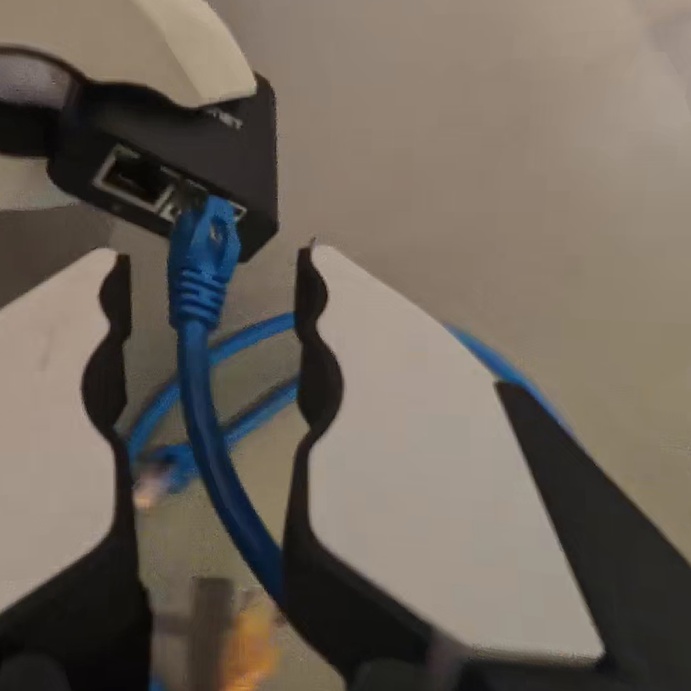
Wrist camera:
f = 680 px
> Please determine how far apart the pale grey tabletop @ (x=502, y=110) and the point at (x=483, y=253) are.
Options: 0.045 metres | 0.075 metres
0.075 metres
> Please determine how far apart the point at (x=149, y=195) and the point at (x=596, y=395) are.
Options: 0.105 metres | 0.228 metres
0.228 metres
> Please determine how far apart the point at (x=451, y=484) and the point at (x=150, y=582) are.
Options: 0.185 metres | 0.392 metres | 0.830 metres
0.185 metres
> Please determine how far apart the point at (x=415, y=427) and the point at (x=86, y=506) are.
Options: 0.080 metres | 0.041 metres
0.041 metres
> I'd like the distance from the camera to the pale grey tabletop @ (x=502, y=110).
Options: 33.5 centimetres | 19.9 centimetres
33.5 centimetres
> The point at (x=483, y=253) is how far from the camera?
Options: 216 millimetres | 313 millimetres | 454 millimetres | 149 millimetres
313 millimetres
